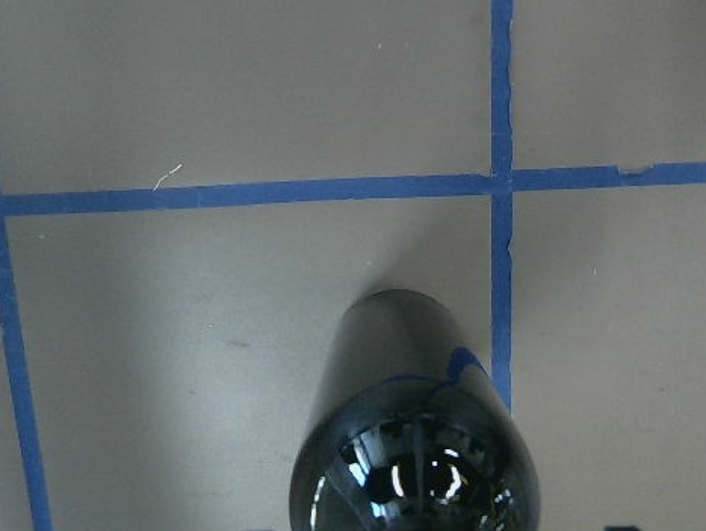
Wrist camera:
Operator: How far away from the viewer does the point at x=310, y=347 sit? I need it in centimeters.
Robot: It's roughly 34.6 centimeters from the lens.
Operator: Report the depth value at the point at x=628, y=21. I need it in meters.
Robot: Close to 0.313 meters.
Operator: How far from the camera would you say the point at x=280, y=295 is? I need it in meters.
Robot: Roughly 0.343 meters.
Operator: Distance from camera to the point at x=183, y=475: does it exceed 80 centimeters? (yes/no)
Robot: no
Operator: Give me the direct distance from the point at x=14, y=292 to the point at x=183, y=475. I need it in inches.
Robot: The distance is about 4.9 inches.
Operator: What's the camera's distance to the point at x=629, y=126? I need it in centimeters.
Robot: It's roughly 32.1 centimeters from the lens.
